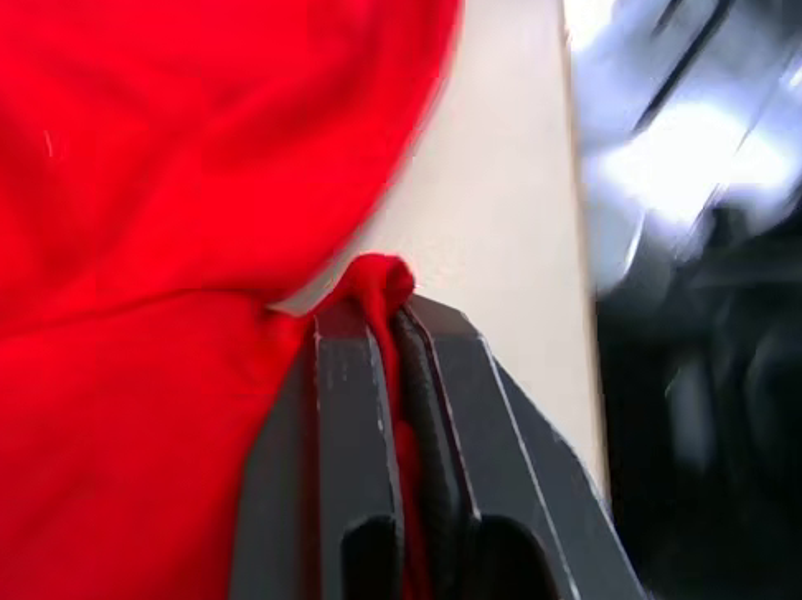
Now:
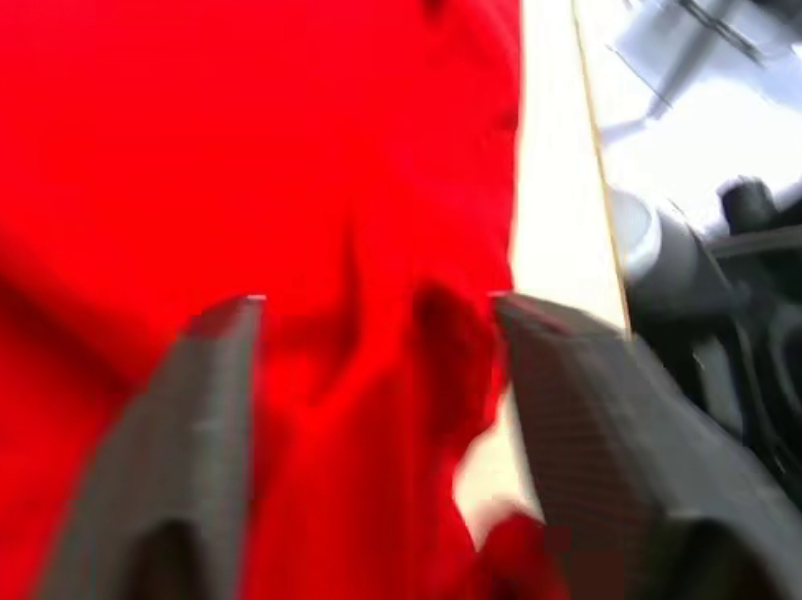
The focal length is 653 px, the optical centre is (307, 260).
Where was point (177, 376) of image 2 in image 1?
on the gripper
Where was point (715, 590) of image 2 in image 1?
on the gripper
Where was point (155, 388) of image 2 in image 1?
on the gripper
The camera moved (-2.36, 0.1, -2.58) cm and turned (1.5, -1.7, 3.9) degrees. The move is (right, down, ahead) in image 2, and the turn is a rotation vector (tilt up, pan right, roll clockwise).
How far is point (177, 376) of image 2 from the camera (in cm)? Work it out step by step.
Match in image 1: it moves with the camera, so can't triangulate
Depth by eye ≈ 7.3 cm
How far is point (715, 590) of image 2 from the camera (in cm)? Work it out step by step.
Match in image 1: it moves with the camera, so can't triangulate
Depth by eye ≈ 5.7 cm
